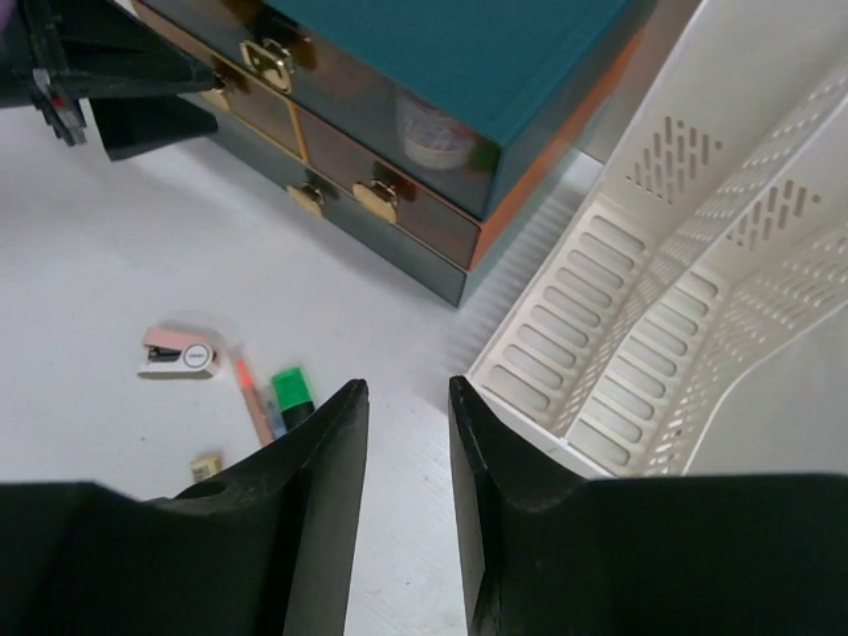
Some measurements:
[request] What is the projected distance from the fingertips to the teal rectangular drawer box at (460, 92) along the approach direction? Tell me briefly.
[reply] Still 18.9 centimetres.
[request] If the gripper were to line up with the teal rectangular drawer box at (460, 92), would it shift left or right? Tell me briefly.
[reply] The answer is right.
[request] Which way is the small gold knob at (378, 198) from the fingertips, left or right, and how far? Tell me briefly.
[reply] Should be 2.8 centimetres left.
